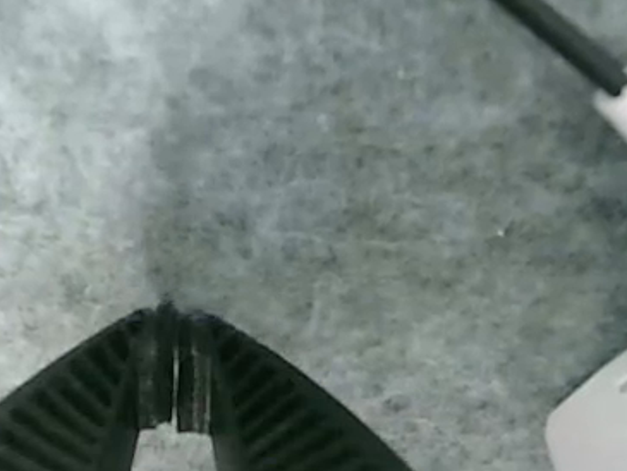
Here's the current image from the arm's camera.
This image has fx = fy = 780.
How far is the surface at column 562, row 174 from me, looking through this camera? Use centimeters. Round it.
11
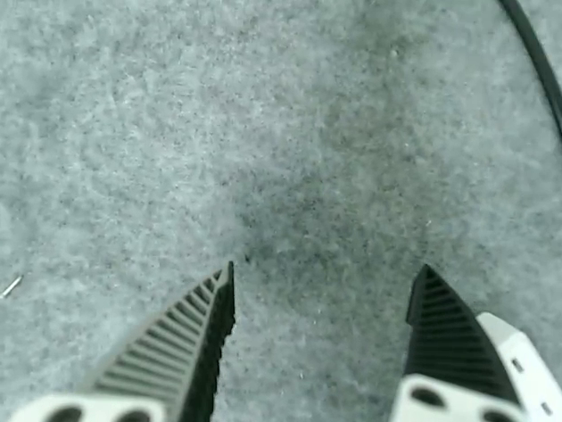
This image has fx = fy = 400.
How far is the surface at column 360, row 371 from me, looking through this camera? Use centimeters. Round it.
15
